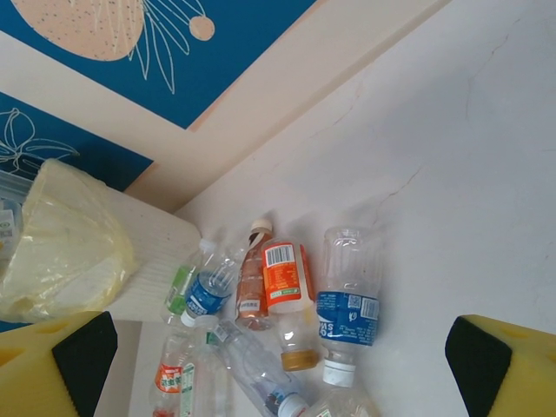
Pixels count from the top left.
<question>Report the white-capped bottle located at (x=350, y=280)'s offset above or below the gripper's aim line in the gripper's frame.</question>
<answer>Down: 149 mm</answer>
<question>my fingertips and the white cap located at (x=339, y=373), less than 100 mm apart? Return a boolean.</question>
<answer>False</answer>
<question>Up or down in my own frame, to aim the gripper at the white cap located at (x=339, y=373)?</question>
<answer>Down</answer>
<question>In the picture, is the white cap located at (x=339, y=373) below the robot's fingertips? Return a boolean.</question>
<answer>True</answer>
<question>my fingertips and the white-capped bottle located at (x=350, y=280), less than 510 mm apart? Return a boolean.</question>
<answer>True</answer>
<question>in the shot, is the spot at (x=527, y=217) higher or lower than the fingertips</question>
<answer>Higher</answer>
